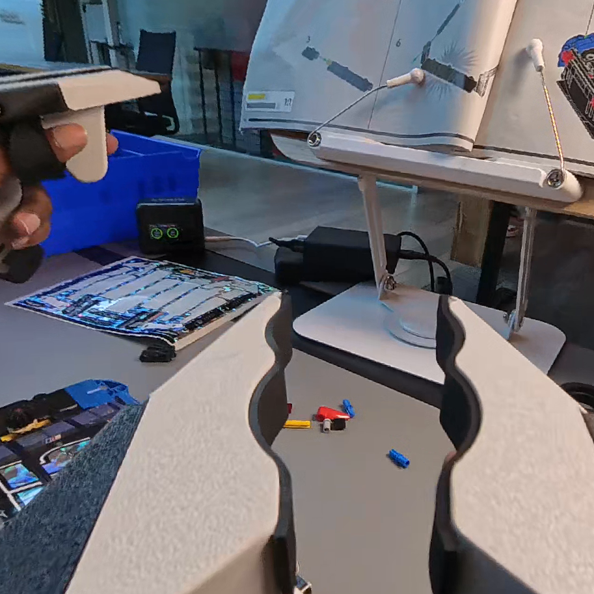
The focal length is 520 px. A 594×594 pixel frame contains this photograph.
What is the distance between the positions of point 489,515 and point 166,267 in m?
0.584

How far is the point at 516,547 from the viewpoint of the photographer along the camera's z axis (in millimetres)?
63

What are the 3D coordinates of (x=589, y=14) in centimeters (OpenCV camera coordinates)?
(18.8, -17.7, 32.8)

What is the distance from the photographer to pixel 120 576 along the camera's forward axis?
66 millimetres

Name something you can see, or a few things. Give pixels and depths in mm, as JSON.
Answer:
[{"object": "blue pin", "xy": [397, 458], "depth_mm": 313}, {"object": "blue bin", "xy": [123, 189], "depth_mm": 696}, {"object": "sticker sheet", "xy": [144, 297], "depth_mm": 540}]

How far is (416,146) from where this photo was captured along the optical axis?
38.4 centimetres

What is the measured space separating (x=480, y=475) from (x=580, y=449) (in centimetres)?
1.8

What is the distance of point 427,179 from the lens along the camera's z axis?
39.1 centimetres

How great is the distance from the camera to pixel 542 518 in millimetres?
66

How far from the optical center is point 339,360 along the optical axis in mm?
436

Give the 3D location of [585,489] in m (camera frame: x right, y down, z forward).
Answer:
(0.043, 0.029, 0.070)

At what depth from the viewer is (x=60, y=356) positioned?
1.465 feet

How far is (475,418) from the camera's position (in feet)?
0.290
